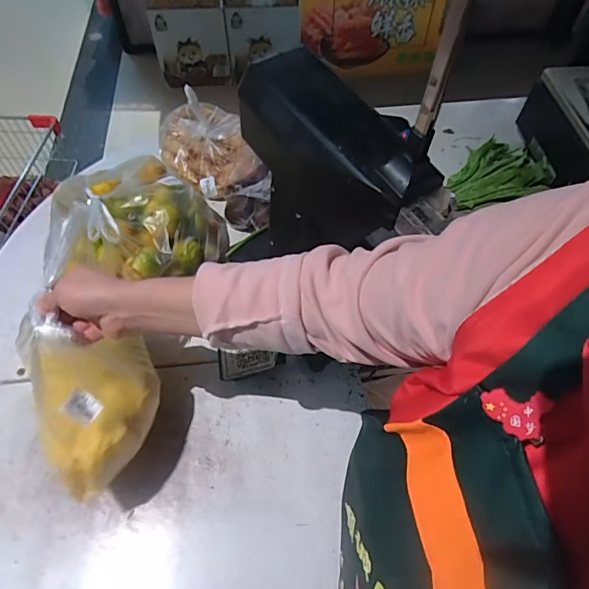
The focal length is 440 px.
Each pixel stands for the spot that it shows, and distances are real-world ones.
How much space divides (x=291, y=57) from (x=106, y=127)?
1.984 m

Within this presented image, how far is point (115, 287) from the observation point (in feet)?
1.482

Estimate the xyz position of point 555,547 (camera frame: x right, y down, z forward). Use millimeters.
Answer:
(116, 112, 186)

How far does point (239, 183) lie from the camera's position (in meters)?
0.826

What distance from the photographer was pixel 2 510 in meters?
0.578

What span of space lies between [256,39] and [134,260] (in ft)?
6.465

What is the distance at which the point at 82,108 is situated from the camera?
7.375ft

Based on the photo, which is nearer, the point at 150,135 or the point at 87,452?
the point at 87,452

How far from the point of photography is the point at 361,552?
319 millimetres

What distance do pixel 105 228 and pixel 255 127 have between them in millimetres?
263

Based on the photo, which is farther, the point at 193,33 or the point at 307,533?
the point at 193,33

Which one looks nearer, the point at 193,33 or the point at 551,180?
the point at 551,180

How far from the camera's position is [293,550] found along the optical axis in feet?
1.834

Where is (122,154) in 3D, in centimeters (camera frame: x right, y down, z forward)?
(-82.3, -66.9, 215.9)

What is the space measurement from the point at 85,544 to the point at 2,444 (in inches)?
7.43

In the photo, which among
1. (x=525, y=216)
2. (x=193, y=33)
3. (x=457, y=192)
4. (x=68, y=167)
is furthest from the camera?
(x=193, y=33)

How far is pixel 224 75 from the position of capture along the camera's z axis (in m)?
2.370

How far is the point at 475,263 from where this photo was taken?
0.254 metres

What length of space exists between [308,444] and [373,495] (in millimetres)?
337

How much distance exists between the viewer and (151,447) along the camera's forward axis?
0.623m

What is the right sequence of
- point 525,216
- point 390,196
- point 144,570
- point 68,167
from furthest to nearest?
point 68,167, point 144,570, point 390,196, point 525,216

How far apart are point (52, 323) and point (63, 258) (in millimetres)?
74

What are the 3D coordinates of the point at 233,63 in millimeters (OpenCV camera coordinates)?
(-313, -1193, 2314)
